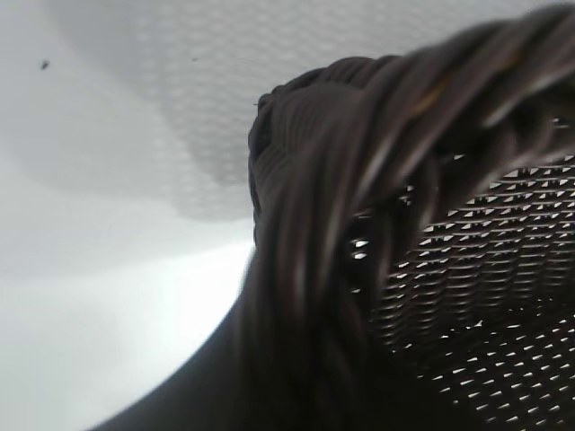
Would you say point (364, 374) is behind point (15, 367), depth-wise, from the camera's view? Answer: No
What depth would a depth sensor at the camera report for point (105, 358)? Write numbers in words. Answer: Twenty-seven centimetres
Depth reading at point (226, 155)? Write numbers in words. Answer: Twenty-five centimetres
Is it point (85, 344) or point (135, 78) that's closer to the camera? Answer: Point (135, 78)
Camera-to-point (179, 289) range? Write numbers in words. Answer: Twenty-seven centimetres
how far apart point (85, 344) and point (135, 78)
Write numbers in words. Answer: Fifteen centimetres
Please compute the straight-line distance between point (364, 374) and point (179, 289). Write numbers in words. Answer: Twenty-one centimetres
